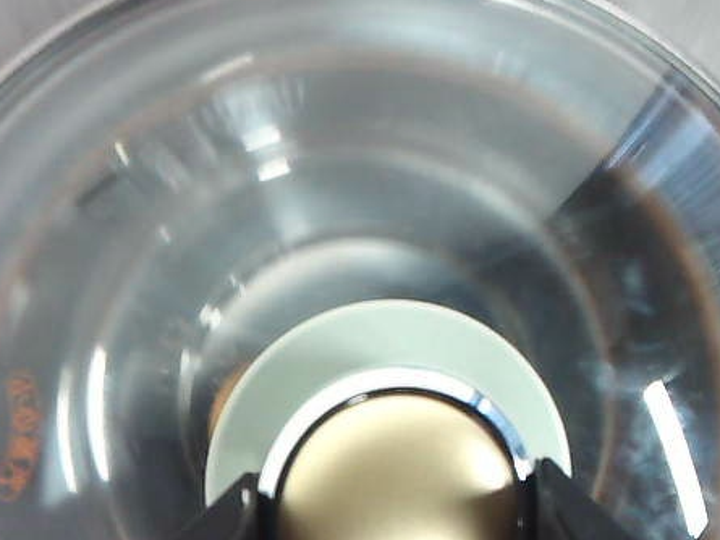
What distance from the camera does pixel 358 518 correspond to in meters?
0.115

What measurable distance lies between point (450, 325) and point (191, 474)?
16.4 cm

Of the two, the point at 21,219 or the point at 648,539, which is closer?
the point at 21,219

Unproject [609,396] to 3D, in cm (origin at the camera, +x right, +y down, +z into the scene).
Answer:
(9.2, 4.7, 26.4)

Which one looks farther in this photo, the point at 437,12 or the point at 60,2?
the point at 60,2

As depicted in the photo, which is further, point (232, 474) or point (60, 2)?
point (60, 2)

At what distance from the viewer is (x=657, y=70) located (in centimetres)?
18.4

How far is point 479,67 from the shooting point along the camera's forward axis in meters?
0.199

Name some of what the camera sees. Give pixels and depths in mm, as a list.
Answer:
- knob (397, 531): 115 mm

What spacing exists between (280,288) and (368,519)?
178mm

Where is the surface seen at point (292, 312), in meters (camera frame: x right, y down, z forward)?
(-0.026, 0.017, 0.287)

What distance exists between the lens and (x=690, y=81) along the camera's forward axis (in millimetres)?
182

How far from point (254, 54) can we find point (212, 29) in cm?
1.2

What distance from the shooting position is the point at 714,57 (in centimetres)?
33.3

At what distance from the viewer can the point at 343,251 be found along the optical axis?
0.291 metres

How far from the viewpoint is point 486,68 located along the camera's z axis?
0.199m

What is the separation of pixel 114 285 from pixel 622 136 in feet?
0.535

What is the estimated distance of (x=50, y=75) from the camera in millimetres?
183
